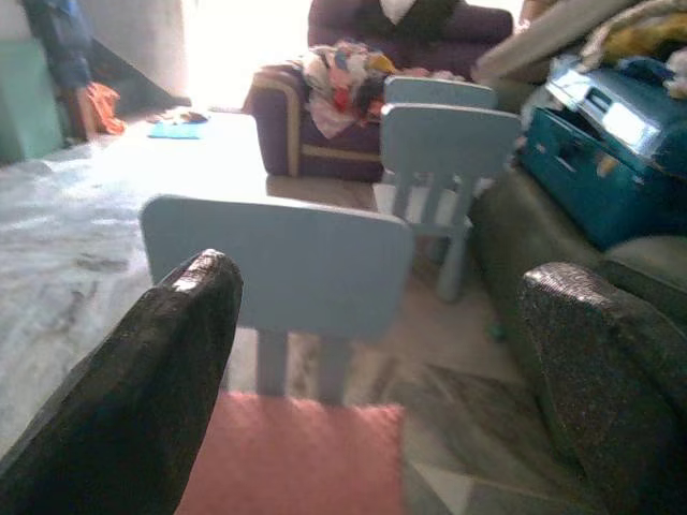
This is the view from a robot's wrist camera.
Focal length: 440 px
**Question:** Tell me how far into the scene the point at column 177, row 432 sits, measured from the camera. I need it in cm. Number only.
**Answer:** 7.0

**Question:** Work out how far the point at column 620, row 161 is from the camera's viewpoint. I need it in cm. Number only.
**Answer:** 87.8

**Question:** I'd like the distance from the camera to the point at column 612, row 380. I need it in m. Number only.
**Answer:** 0.071

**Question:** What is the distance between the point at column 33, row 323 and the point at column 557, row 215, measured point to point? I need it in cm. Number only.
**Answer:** 143.9

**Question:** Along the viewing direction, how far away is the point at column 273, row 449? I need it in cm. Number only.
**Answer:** 56.1

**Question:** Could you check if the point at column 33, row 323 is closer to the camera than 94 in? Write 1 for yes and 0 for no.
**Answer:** 1

